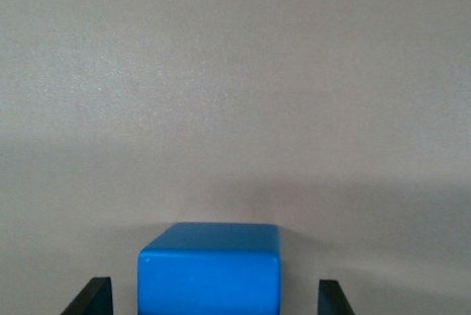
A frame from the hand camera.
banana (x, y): Not visible.
